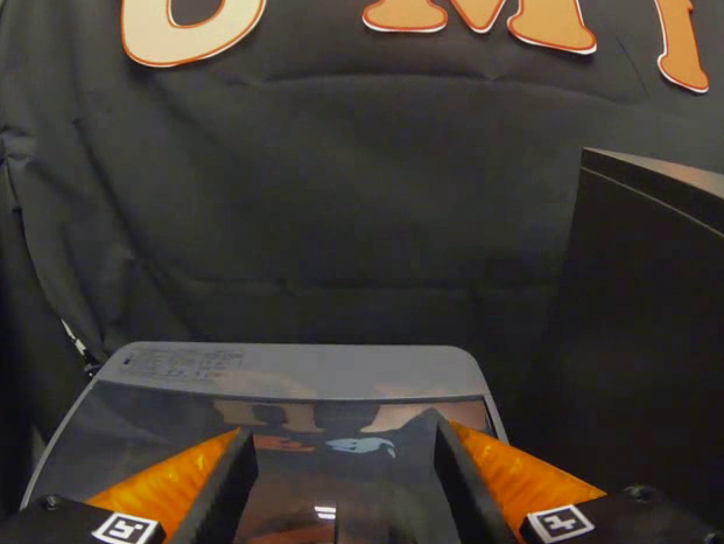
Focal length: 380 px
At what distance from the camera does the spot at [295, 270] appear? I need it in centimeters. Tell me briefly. The range from the camera to the spot at [295, 270] is 66.3cm.
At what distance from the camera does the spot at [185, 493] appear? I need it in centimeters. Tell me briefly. The range from the camera to the spot at [185, 493] is 8.8cm.
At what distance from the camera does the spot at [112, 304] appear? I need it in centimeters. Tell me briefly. The range from the camera to the spot at [112, 304] is 72.8cm.
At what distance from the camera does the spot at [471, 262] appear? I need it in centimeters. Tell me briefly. The range from the camera to the spot at [471, 262] is 63.1cm.
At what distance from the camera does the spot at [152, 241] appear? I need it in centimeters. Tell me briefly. The range from the camera to the spot at [152, 241] is 66.9cm.
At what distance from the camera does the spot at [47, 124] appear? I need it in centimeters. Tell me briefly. The range from the camera to the spot at [47, 124] is 49.4cm.
